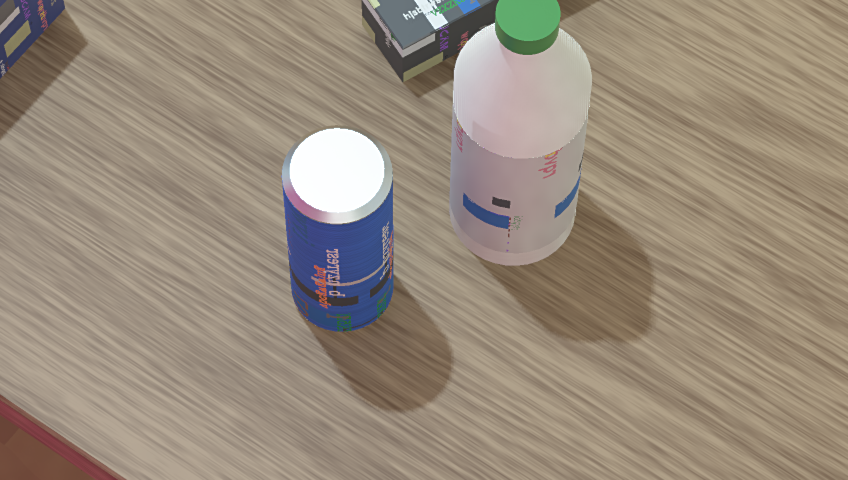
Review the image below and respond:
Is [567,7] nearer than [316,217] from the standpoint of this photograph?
No

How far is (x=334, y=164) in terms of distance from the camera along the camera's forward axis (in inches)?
51.83

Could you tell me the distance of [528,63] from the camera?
129.0 cm

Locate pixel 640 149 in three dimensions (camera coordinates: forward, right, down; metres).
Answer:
(1.473, 0.116, -0.048)

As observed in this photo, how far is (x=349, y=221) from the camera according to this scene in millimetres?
1307

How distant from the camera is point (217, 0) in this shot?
1.511 m

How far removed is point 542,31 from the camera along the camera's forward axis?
1.271 meters

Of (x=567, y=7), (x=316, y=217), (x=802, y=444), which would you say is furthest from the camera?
(x=567, y=7)

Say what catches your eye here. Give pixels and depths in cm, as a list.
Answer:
- can (339,227): 131.1 cm

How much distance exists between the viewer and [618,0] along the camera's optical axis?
1.513 metres

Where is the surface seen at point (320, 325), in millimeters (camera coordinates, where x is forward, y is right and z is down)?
(1418, -53, 44)

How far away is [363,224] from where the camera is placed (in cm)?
131.5

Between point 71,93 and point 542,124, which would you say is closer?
point 542,124

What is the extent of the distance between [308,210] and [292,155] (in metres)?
0.030

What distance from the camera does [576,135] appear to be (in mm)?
1340

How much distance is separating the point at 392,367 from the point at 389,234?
0.091m

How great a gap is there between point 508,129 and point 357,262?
4.05 inches

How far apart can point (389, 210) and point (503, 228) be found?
0.091 meters
